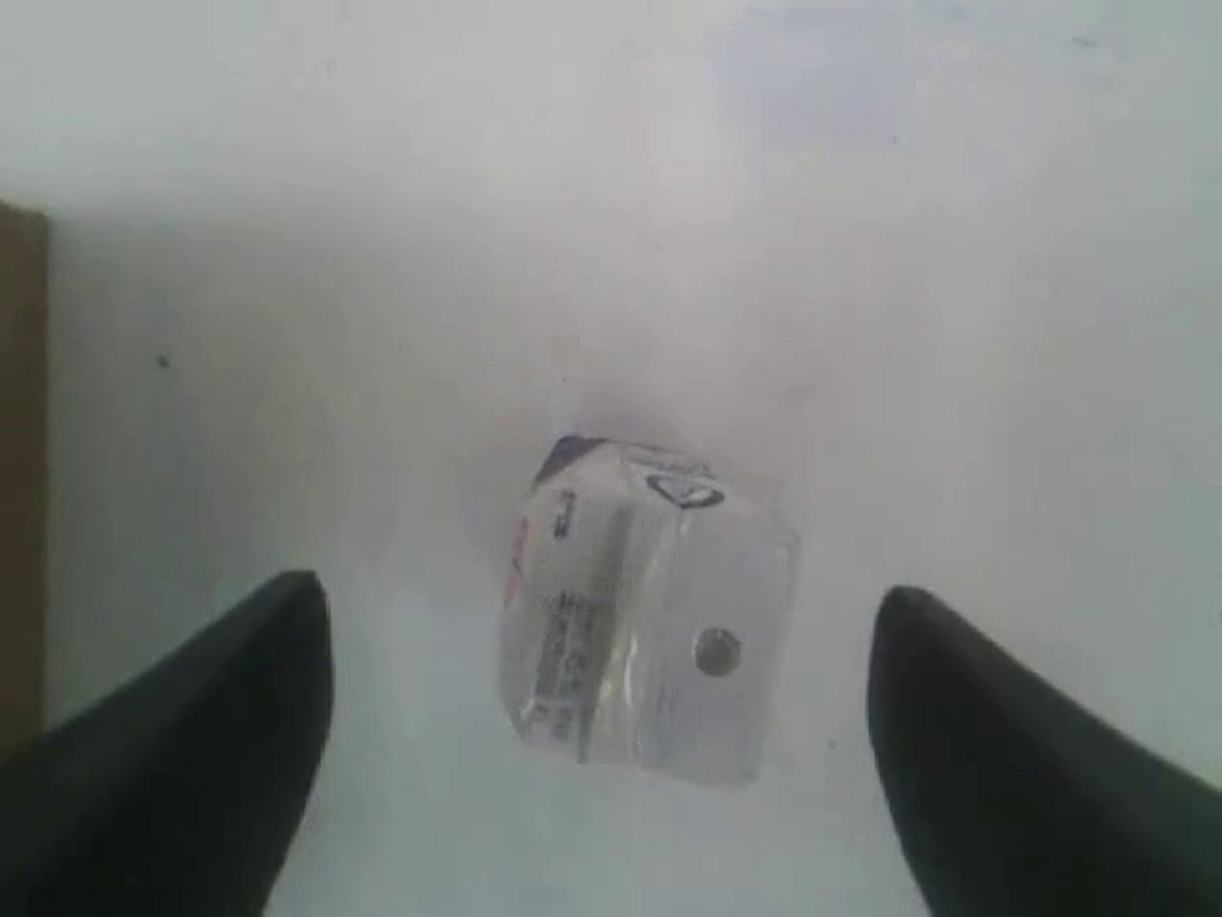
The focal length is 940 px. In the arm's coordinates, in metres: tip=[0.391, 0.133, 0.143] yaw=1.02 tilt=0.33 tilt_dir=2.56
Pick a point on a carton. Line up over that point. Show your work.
Carton: at (648, 612)
Going straight down, the gripper lands at: (599, 612)
Offset right in the picture: about 0.007 m
Offset up in the picture: about 0.000 m
Picture right, in the arm's axes = (cos(yaw), sin(yaw)) = (cos(1.02), sin(1.02)) = (0.523, 0.852)
Picture up, in the arm's axes = (-sin(yaw), cos(yaw)) = (-0.852, 0.523)
Move = offset right * picture right + offset up * picture up = 0.007 * (0.523, 0.852) + 0.000 * (-0.852, 0.523) = (0.004, 0.006) m
Target = tip + move = (0.391, 0.133) + (0.004, 0.006) = (0.395, 0.139) m
Length of the move = sqrt(0.004^2 + 0.006^2) = 0.007 m
Lined up to begin with (within 0.02 m)? 0.007 < 0.02, so yes
